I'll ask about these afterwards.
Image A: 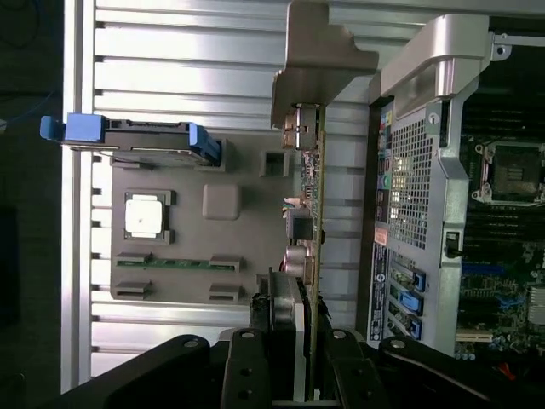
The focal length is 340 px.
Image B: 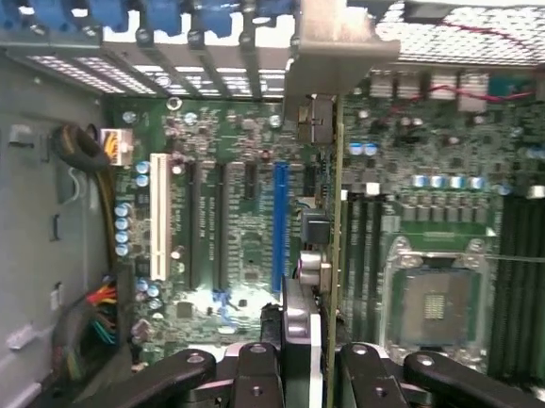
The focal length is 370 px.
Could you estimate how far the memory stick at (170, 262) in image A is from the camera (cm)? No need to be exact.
39 centimeters
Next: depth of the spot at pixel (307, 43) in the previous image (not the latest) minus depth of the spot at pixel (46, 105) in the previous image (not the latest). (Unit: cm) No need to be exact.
-112 centimeters
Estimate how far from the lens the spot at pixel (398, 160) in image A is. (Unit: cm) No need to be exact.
34 centimeters
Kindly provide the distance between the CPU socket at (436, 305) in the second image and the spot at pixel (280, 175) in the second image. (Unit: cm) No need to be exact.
15 centimeters
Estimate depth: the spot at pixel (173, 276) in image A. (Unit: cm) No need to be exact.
41 centimeters
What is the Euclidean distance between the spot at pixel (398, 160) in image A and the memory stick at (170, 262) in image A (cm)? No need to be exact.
28 centimeters
